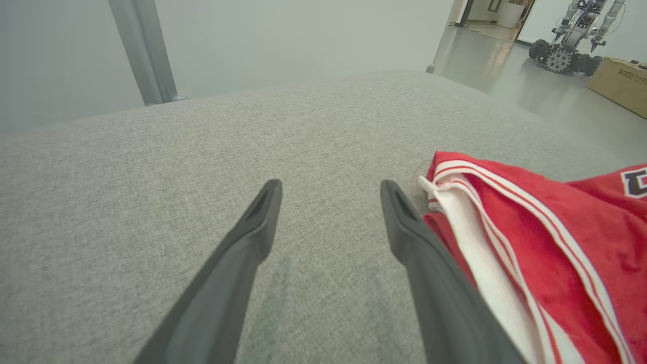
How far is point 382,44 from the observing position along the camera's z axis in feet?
2.48

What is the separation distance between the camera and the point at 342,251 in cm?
14.3

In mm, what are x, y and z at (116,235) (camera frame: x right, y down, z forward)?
(-111, 33, 128)

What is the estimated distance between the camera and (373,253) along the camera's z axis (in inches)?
5.75

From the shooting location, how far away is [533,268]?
0.419 feet

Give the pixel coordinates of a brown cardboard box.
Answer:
[622, 83]

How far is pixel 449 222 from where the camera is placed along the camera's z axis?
14.7 cm

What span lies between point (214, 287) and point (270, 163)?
13.5 cm

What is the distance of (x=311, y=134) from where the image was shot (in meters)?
0.23

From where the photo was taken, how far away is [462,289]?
6.2 centimetres

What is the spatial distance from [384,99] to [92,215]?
31.4 cm

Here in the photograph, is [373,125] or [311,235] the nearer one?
[311,235]

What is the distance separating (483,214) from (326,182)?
0.10 metres

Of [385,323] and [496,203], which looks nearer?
[385,323]

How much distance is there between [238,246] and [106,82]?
0.54 meters

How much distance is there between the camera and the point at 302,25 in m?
0.58

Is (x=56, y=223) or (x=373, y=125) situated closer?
(x=56, y=223)

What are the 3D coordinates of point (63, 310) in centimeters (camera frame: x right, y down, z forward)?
(-11.2, 5.8, 9.9)
